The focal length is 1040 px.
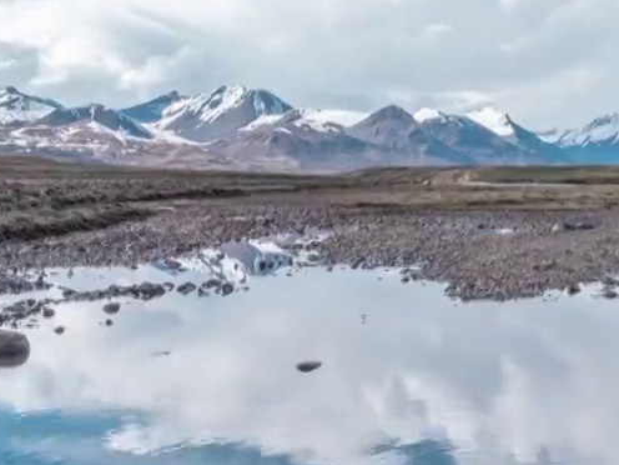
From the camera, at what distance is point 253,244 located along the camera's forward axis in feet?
164

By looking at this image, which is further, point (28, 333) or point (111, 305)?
point (111, 305)

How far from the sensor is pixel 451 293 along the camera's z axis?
31.1 meters

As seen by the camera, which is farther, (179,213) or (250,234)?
(179,213)

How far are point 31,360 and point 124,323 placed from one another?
4.93 m

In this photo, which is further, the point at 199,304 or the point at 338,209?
the point at 338,209

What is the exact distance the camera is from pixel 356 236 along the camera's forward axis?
52.9 metres

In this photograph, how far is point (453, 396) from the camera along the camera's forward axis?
721 inches

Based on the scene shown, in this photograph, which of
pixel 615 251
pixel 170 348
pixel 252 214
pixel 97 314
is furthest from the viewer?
pixel 252 214

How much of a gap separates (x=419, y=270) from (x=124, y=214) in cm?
3188

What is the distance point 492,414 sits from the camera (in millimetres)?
17175

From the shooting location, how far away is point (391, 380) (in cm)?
1960

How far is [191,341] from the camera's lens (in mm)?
23612

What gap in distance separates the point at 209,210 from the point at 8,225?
97.8ft

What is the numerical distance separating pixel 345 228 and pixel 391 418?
42527 millimetres

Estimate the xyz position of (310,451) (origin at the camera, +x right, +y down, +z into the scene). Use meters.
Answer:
(0.00, 3.14, 15.20)

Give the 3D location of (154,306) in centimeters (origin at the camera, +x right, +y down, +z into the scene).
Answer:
(-430, 204, 2871)

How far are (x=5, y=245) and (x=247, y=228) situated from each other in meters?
18.6

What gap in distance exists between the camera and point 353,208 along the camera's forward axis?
79572 millimetres

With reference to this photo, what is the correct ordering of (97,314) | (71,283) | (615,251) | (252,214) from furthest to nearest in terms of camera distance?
(252,214) > (615,251) > (71,283) > (97,314)

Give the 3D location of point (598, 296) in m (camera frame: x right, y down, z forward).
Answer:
(8.25, 1.81, 30.11)

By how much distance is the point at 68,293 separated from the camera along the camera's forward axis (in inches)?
1199

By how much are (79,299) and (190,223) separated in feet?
107
